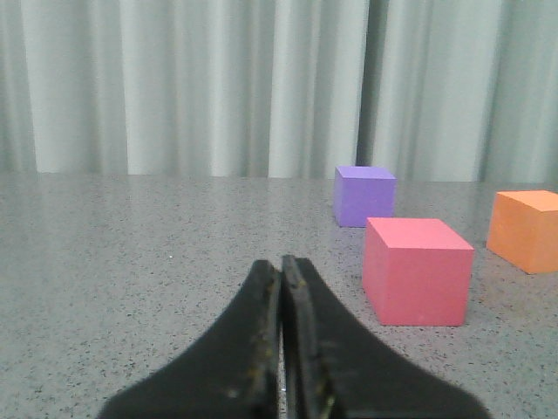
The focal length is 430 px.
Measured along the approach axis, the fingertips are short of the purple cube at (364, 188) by 35.5 centimetres.
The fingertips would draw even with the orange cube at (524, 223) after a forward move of 26.4 centimetres.
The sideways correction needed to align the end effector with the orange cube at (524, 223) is 23.0 centimetres right.
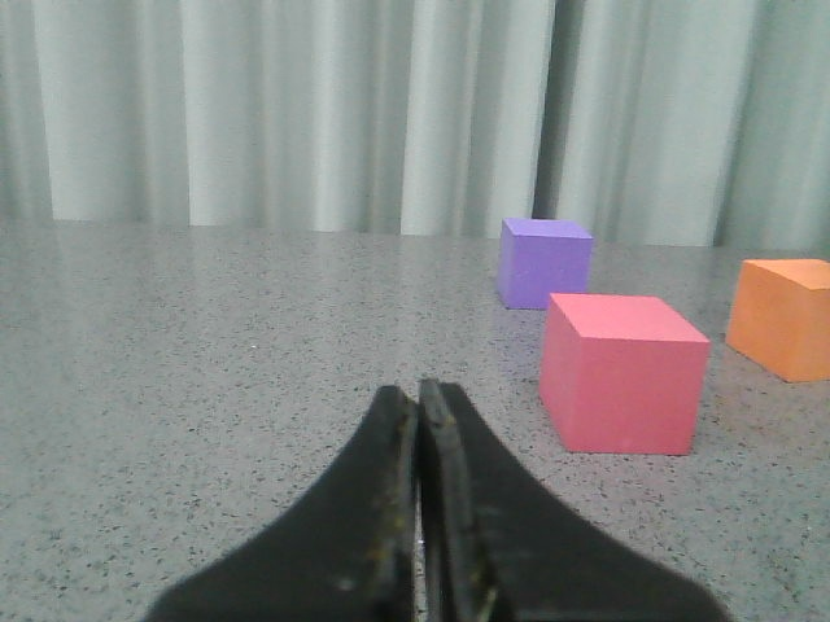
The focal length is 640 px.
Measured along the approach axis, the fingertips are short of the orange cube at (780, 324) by 26.7 centimetres.
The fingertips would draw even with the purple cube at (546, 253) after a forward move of 35.7 centimetres.
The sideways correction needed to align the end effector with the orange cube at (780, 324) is 23.1 centimetres right.
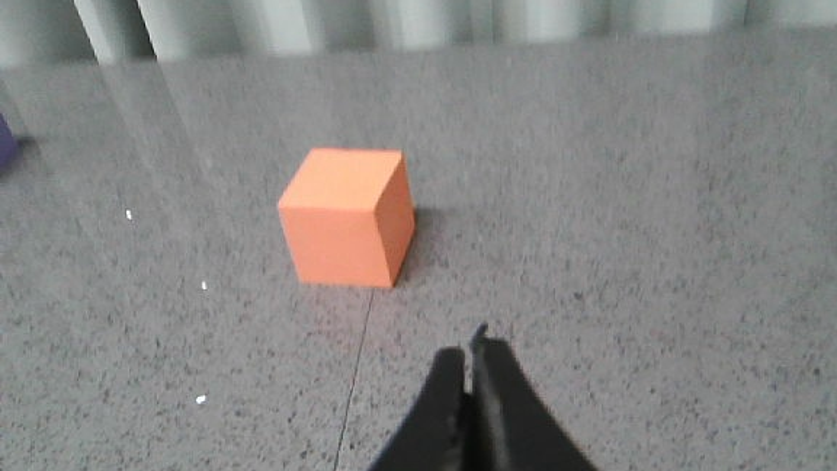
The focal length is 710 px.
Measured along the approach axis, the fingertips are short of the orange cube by 28.3 centimetres.
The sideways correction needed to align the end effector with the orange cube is 6.8 centimetres left.
